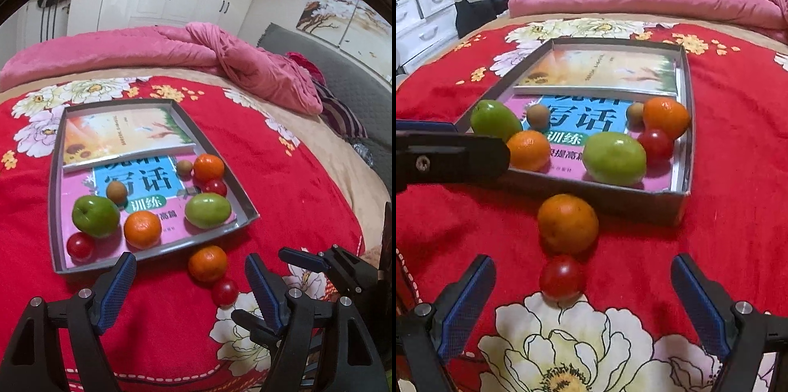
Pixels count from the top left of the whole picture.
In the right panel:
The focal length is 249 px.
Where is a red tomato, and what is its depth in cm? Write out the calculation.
Pixel: (560, 277)
Endpoints: (539, 278), (584, 278)
Size in the image = 584 - 539 = 45 px
Real size: about 2.8 cm
Depth = focal length * real size / size in the image = 249 * 2.8 / 45 = 15.5 cm
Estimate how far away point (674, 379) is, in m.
0.10
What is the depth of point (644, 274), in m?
0.15
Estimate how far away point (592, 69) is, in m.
0.32
